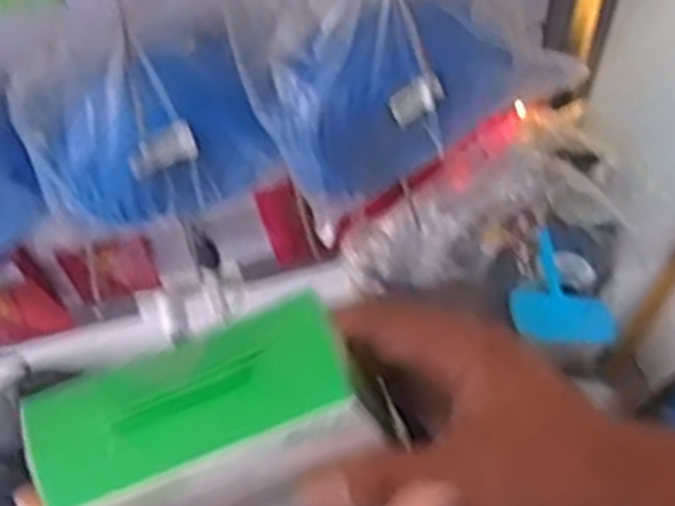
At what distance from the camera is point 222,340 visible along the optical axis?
0.920ft

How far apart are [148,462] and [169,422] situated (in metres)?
0.013

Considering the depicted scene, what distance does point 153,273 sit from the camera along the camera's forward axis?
102.0 centimetres

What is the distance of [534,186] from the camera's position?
0.895 m

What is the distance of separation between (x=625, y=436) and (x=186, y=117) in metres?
0.430

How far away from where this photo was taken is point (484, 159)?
0.894m

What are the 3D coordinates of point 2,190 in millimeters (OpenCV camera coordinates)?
(-241, -45, 719)

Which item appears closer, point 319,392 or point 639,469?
point 319,392

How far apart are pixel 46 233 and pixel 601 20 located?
18.81 inches

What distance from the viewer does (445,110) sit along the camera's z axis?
74.7 cm

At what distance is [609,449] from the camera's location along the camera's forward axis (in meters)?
0.360

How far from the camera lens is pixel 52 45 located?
2.078ft

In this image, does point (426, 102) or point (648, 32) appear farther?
point (648, 32)

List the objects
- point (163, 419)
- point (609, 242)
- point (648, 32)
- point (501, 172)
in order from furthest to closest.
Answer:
point (648, 32), point (609, 242), point (501, 172), point (163, 419)

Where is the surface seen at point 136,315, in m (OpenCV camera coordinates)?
(-0.223, 0.069, 1.109)

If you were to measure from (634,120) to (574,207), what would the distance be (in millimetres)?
378

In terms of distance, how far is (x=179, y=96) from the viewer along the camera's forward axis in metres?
0.690

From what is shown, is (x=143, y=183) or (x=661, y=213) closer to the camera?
(x=143, y=183)

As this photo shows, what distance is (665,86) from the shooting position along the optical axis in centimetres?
122.6

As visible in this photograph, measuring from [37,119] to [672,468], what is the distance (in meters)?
0.471

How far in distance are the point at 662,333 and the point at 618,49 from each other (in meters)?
0.699

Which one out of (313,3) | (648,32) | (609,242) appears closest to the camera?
(313,3)

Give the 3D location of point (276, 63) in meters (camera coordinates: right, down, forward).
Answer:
(-0.042, -0.133, 0.692)
